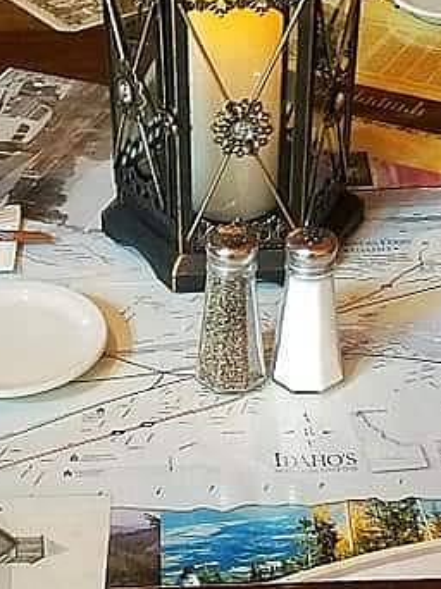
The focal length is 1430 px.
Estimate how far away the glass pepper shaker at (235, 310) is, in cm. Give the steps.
Edges: (232, 225), (231, 396)
Actual span ≈ 12.3 cm
Apparent span = √((232 − 231)² + (396 − 225)²) = 171 px
Depth = focal length × actual span / apparent span = 1430 × 12.3 / 171 = 102.9 cm
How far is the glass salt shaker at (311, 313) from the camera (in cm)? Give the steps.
Edges: (306, 231), (306, 395)
Actual span ≈ 11.8 cm
Apparent span = 395 − 231 = 164 px
Depth = focal length × actual span / apparent span = 1430 × 11.8 / 164 = 102.9 cm
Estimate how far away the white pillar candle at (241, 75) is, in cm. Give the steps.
Edges: (236, 5), (229, 221)
Actual span ≈ 16.3 cm
Apparent span = √((236 − 229)² + (221 − 5)²) = 216 px
Depth = focal length × actual span / apparent span = 1430 × 16.3 / 216 = 107.9 cm
